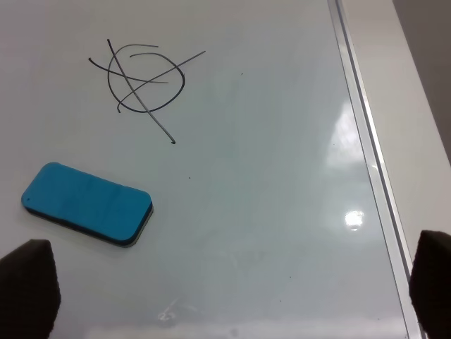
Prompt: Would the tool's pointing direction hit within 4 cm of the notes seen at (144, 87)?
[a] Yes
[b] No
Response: [b] No

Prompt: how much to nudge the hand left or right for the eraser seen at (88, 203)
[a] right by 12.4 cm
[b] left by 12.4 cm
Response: [b] left by 12.4 cm

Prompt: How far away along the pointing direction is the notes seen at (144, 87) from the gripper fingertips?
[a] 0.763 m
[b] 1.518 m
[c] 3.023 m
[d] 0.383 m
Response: [d] 0.383 m

